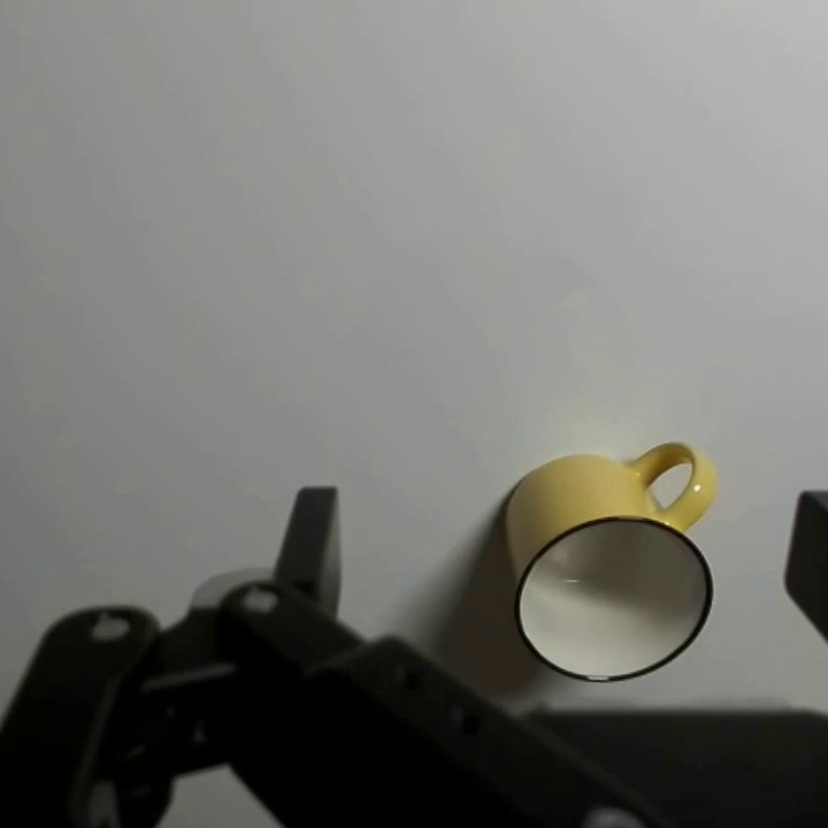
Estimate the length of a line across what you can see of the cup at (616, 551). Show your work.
Real span ≈ 11.3 cm
Edge pixels: (605, 457), (631, 677)
Span in the image = sqrt((631 - 605)^2 + (677 - 457)^2) = 222 px
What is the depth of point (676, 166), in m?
0.42
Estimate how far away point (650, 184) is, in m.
0.42
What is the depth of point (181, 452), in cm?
46.6
